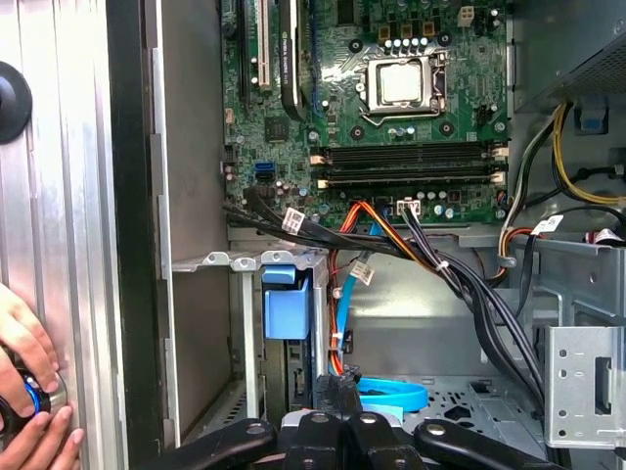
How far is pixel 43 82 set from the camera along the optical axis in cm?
38.7

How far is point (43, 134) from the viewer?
39.0 cm

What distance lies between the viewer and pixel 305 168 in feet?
1.12

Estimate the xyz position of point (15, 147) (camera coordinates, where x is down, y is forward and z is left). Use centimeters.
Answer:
(-9.5, 39.5, 30.8)

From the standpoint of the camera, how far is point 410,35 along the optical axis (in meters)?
0.32

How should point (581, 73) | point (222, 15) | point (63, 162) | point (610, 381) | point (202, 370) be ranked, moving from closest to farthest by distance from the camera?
point (610, 381)
point (581, 73)
point (202, 370)
point (222, 15)
point (63, 162)

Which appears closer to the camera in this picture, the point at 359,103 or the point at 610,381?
the point at 610,381

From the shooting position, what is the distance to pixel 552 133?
319 mm

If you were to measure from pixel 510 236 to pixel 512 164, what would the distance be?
0.07m

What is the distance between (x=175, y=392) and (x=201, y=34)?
0.875 feet

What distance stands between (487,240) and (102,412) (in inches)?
16.43

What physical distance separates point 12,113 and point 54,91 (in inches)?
1.87

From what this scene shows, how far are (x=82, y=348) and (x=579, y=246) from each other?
17.39 inches

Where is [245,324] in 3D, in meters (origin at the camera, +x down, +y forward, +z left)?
(0.047, 0.214, 0.037)

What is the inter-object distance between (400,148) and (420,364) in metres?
0.20

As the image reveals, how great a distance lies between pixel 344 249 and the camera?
11.41 inches

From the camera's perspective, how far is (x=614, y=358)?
7.24 inches

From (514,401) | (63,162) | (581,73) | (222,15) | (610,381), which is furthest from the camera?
(63,162)

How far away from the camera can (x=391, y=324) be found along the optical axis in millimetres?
358

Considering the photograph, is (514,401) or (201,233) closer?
(201,233)

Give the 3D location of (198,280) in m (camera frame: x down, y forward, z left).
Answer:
(0.031, 0.296, 0.088)

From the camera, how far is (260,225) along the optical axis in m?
0.29

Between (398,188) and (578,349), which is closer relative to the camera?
(578,349)
